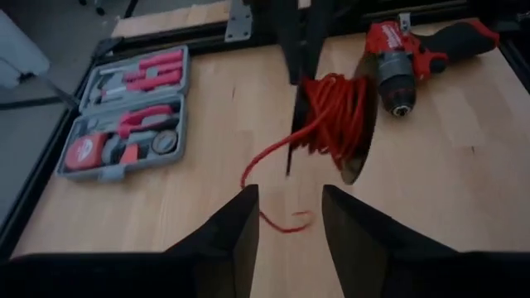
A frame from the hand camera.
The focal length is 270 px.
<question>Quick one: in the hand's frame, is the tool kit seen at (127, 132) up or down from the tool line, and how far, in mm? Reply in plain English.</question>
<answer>The up/down offset of the tool kit seen at (127, 132) from the tool axis, in the end effector's frame, is 62 millimetres down.</answer>
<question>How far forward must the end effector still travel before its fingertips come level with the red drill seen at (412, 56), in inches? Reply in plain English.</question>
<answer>The axial distance from the jaws to the red drill seen at (412, 56) is 11.5 inches.</answer>
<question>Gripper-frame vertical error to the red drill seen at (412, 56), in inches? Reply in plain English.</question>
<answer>The up/down offset of the red drill seen at (412, 56) from the tool axis, in the gripper's frame, is 2.1 inches up.</answer>
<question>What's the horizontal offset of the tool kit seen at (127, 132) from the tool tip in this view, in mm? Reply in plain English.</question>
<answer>Centering the tool tip on the tool kit seen at (127, 132) calls for a sideways translation of 233 millimetres to the left.</answer>
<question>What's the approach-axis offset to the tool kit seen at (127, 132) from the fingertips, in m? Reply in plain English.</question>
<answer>In the pointing direction, the distance still to close between the jaws and the tool kit seen at (127, 132) is 0.312 metres.</answer>
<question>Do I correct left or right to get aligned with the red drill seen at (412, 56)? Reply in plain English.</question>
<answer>With respect to the fingers, the red drill seen at (412, 56) is located on the right.</answer>
